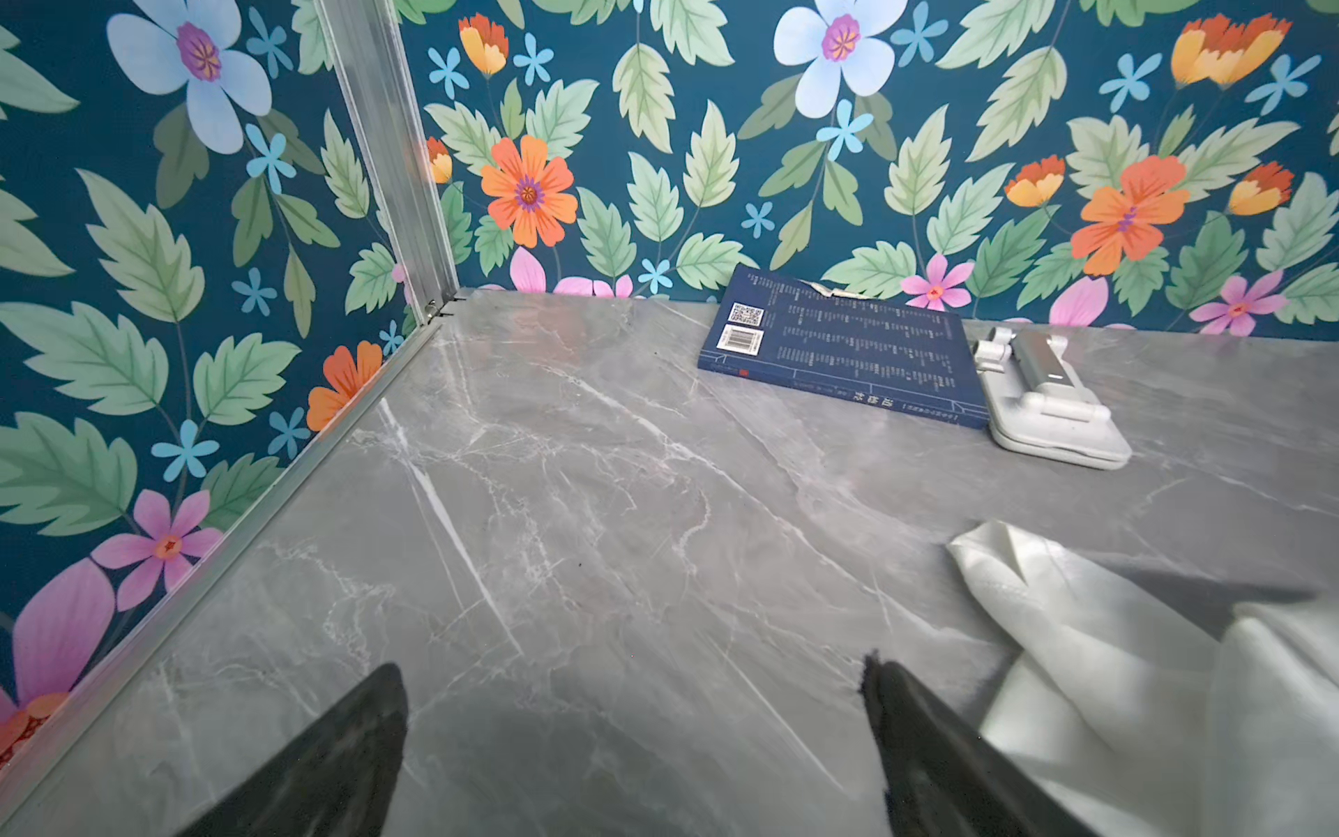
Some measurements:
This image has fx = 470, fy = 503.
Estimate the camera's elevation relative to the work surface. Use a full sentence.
The lens's height over the work surface is 19.1 cm.
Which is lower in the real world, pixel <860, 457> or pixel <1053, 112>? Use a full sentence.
The one that's lower is pixel <860, 457>.
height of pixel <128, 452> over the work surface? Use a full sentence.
Measured up from the work surface, pixel <128, 452> is at 2.4 cm.
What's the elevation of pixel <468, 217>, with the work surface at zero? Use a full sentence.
Pixel <468, 217> is 4.8 cm above the work surface.
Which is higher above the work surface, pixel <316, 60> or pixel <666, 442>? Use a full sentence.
The one that's higher is pixel <316, 60>.
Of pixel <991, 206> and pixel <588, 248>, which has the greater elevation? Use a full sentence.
Of pixel <991, 206> and pixel <588, 248>, pixel <991, 206> is higher.
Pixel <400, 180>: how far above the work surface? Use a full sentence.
Relative to the work surface, the height of pixel <400, 180> is 8.2 cm.
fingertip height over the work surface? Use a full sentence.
The fingertips are 9.2 cm off the work surface.
